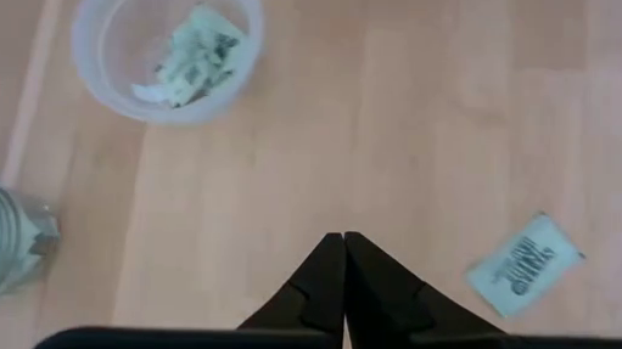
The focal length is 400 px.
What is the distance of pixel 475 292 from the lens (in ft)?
0.752

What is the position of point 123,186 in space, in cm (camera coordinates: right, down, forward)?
(-11.8, 0.8, 24.2)

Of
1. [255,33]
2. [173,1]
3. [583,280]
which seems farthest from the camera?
[173,1]

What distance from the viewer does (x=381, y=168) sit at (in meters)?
0.244

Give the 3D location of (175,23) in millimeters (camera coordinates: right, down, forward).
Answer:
(-91, -101, 262)

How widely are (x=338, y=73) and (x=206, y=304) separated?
165 millimetres

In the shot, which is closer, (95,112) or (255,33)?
(255,33)

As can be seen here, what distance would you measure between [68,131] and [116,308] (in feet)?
0.386

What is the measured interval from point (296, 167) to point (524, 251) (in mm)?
143

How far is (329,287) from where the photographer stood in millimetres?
72

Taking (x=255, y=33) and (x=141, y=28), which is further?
(x=141, y=28)

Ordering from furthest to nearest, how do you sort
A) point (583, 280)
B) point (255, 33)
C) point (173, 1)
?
point (173, 1) → point (583, 280) → point (255, 33)

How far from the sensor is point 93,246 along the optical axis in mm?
235

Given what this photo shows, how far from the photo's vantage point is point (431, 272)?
0.231 metres

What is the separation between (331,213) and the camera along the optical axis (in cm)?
23.8

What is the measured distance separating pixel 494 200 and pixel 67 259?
10.33 inches

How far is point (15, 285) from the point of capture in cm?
22.3

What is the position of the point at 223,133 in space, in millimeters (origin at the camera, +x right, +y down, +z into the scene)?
(-56, -26, 249)

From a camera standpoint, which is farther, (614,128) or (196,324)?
(614,128)

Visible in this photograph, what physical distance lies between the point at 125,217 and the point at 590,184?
28.3 centimetres

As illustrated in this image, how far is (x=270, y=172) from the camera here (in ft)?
0.798

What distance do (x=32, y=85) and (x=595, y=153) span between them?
0.364 metres

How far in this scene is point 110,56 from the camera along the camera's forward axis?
232mm
